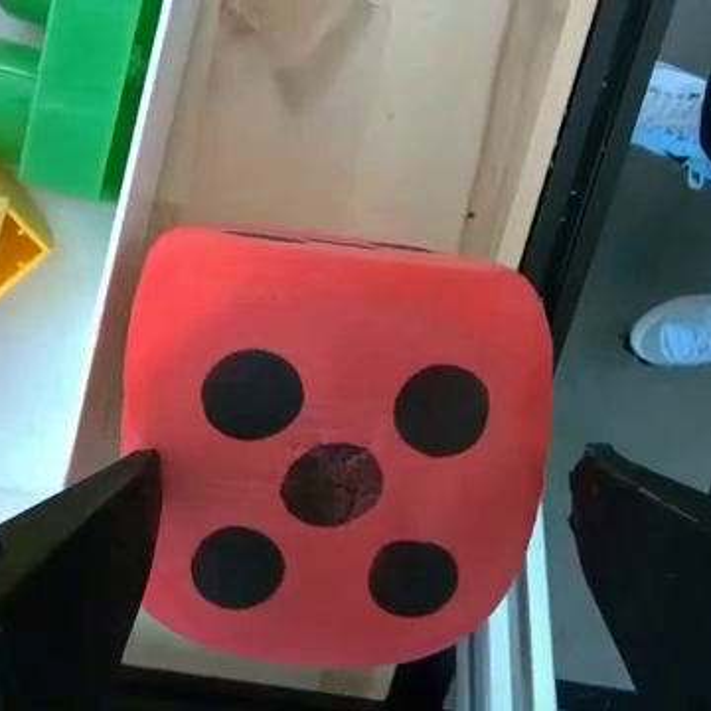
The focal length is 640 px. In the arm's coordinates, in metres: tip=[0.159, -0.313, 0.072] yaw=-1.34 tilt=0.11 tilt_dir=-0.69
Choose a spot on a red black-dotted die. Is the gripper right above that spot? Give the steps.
Red black-dotted die: pixel (330, 465)
Spot straight below the gripper: (363, 468)
Error right in the image: about -0.005 m
Error up in the image: about 0.000 m
Image right, in the arm's axes = (cos(yaw), sin(yaw)) = (cos(-1.34), sin(-1.34)) = (0.229, -0.973)
Image up, in the arm's axes = (-sin(yaw), cos(yaw)) = (0.973, 0.229)
Move = error right * image right + error up * image up = -0.005 * (0.229, -0.973) + 0.000 * (0.973, 0.229) = (-0.001, 0.005) m
Goal = tip + move = (0.159, -0.313) + (-0.001, 0.005) = (0.158, -0.308) m
Length of the move = sqrt((-0.001)^2 + 0.005^2) = 0.005 m
Lined up (within 0.02 m)? 0.005 < 0.02, so yes
